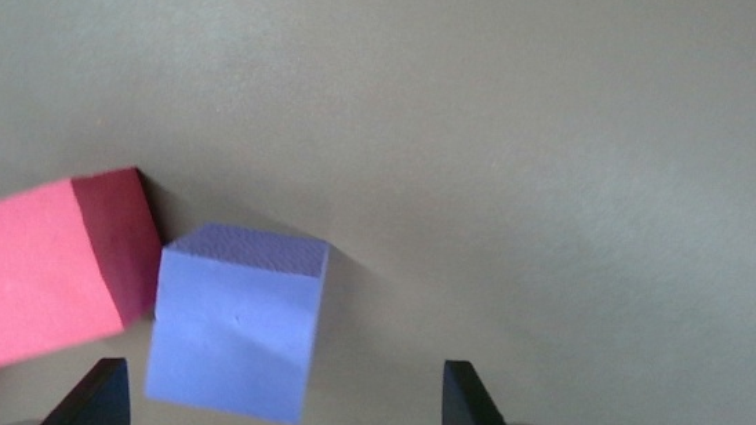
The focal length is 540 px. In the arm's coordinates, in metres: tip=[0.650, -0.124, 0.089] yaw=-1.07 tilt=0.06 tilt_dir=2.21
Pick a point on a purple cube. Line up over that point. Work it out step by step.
Purple cube: pixel (236, 322)
Going straight down, the gripper lands at: (296, 347)
Error right in the image ≈ -0.022 m
Error up in the image ≈ 0.009 m
Image right, in the arm's axes = (cos(yaw), sin(yaw)) = (cos(-1.07), sin(-1.07)) = (0.480, -0.877)
Image up, in the arm's axes = (-sin(yaw), cos(yaw)) = (0.877, 0.480)
Move = error right × image right + error up × image up = -0.022 × (0.480, -0.877) + 0.009 × (0.877, 0.480) = (-0.003, 0.024) m
New position = tip + move = (0.650, -0.124) + (-0.003, 0.024) = (0.647, -0.100) m
Length of the move = √((-0.003)² + 0.024²) = 0.024 m
Lined up before the move (within 0.02 m)? 0.024 ≥ 0.02, so no
